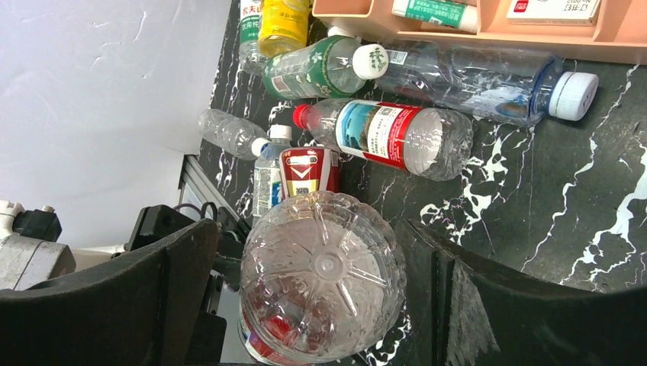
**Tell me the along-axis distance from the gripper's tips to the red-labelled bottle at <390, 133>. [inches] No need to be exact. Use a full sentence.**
Ignoring sideways offset, the red-labelled bottle at <390, 133> is ahead of the fingertips along the tool axis by 6 in.

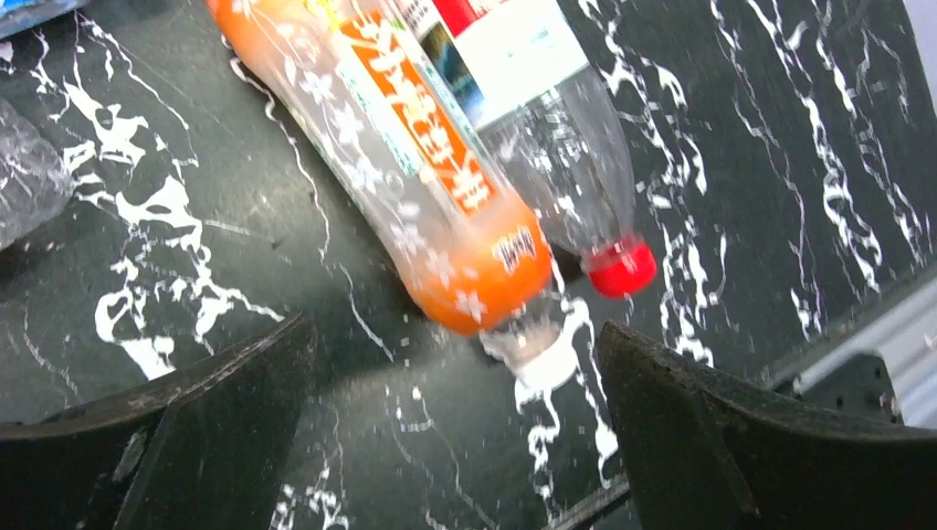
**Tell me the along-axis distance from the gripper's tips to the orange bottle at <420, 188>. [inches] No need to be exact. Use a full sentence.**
Ignoring sideways offset, the orange bottle at <420, 188> is ahead of the fingertips along the tool axis by 2 in.

